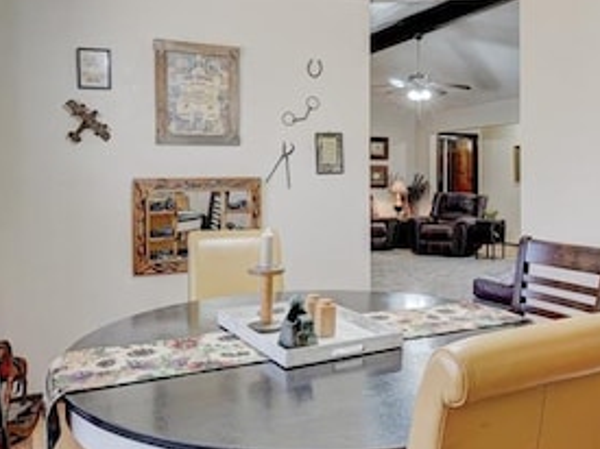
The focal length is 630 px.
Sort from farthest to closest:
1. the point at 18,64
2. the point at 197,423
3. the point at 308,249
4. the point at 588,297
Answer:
1. the point at 308,249
2. the point at 18,64
3. the point at 588,297
4. the point at 197,423

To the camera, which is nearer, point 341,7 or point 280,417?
point 280,417

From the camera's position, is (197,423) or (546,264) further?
(546,264)

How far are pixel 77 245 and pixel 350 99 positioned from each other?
6.21ft

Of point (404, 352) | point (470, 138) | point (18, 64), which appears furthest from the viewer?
point (470, 138)

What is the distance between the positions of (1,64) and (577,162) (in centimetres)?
322

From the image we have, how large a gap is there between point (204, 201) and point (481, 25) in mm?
4603

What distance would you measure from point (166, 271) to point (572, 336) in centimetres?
304

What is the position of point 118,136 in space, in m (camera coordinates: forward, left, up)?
(3.59, 0.98, 0.50)

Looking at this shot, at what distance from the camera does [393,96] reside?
35.5 feet

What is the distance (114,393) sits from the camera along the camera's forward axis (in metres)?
1.43

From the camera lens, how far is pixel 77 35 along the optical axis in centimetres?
347

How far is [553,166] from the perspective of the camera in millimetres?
3766

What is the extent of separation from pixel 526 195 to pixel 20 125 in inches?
118

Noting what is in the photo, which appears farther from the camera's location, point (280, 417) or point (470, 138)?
point (470, 138)

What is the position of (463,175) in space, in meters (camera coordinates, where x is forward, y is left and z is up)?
(11.35, -3.07, 0.92)

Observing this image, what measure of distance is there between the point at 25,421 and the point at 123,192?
123 cm

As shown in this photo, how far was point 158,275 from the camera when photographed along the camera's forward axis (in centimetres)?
372

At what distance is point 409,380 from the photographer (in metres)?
1.43

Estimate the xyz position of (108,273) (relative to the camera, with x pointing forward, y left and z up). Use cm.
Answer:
(362, 103, -26)

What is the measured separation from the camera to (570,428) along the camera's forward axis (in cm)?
101

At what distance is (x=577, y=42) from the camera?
3536 millimetres

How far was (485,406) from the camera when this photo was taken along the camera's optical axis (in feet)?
2.95
